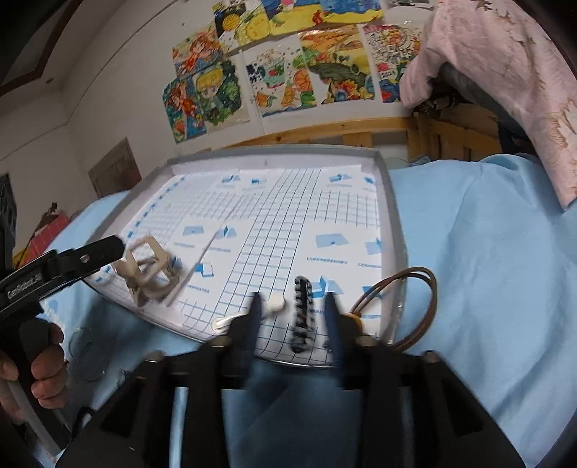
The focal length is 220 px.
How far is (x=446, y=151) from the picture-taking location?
0.580m

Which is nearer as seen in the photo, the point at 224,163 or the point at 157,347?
the point at 157,347

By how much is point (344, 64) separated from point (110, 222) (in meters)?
0.950

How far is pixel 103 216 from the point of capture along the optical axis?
28.0 centimetres

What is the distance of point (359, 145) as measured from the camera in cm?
81.9

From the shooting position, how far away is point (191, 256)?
0.645 ft

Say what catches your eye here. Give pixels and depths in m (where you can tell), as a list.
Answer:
- black-and-white striped hair clip (303, 313): 0.130 m
- tray (391, 216): 0.166 m
- blue bedsheet (487, 270)
- white flat clip (223, 323)
- yellow bead (357, 321)

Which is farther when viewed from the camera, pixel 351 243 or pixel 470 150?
pixel 470 150

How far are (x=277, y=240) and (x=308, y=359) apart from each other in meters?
0.107

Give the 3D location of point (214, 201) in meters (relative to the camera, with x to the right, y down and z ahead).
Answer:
(-0.093, -0.052, 0.259)

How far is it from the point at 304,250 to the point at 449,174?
0.181 metres

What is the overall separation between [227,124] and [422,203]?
1.047m

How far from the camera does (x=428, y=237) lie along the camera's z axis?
14.9 centimetres

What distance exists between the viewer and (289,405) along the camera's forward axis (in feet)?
0.315

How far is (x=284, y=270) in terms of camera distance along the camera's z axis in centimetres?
17.1

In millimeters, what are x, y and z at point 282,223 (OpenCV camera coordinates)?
(-8, -20, 210)

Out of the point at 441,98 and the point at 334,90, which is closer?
the point at 441,98

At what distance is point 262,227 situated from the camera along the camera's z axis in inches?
8.28
